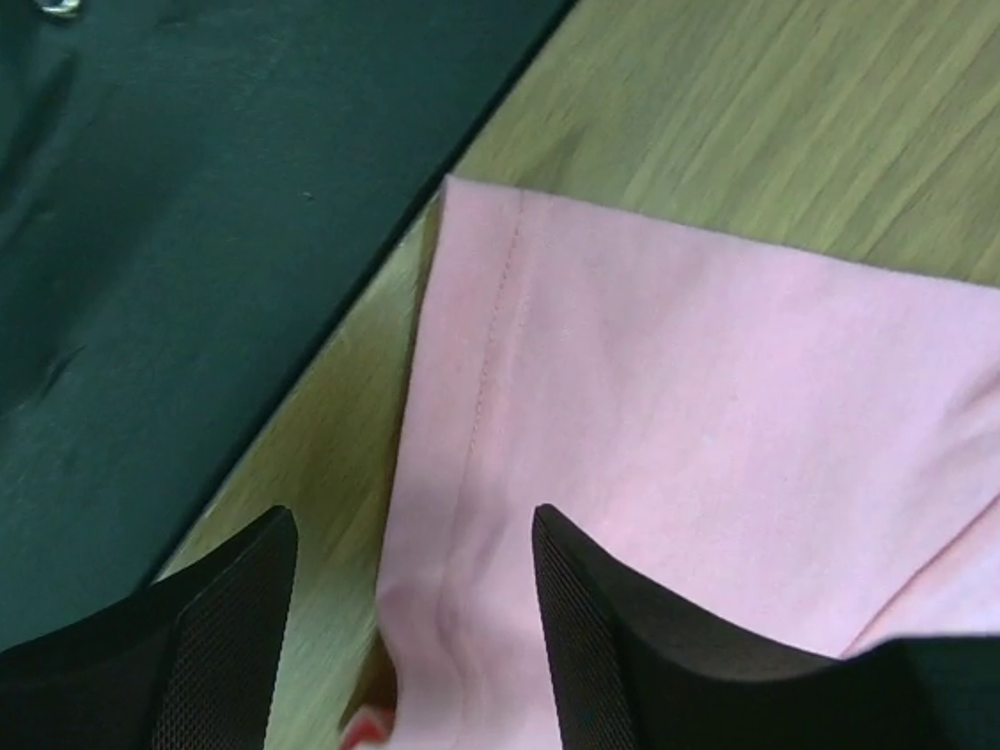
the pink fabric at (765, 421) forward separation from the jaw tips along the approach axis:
3.4 centimeters
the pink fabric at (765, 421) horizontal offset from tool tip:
8.9 centimeters right
